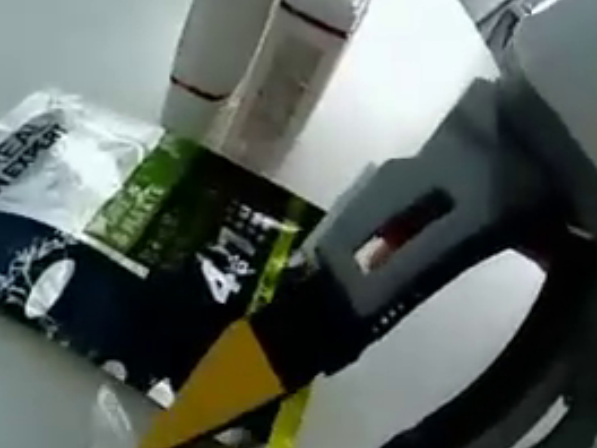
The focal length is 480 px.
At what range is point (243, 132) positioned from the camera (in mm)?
201

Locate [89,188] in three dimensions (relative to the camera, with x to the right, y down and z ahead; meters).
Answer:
(-0.078, -0.014, 0.167)

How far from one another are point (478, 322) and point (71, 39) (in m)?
0.269

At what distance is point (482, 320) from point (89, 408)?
0.195 metres

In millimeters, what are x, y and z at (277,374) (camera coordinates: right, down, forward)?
(-4, 34, 106)

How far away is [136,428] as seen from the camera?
12.2 centimetres

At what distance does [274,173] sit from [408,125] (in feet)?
0.518

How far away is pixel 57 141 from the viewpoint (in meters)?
0.177

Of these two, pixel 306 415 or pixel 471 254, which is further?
pixel 306 415

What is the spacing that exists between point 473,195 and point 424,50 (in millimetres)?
462

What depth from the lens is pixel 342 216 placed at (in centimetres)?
11.3

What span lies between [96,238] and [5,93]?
0.100 meters

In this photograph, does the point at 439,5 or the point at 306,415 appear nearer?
the point at 306,415

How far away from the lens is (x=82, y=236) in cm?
15.1

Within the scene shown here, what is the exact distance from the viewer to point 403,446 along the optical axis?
4.10 inches

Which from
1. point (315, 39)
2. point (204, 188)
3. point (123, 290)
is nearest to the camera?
point (123, 290)

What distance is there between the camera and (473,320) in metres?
0.231

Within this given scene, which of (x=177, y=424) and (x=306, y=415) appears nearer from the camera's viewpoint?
(x=177, y=424)

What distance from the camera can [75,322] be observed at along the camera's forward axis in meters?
0.131

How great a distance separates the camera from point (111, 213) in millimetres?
164

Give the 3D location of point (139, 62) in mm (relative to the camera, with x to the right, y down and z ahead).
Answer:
(-84, -92, 247)

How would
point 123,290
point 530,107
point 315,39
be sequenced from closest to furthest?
1. point 530,107
2. point 123,290
3. point 315,39

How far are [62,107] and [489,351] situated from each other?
23.6cm
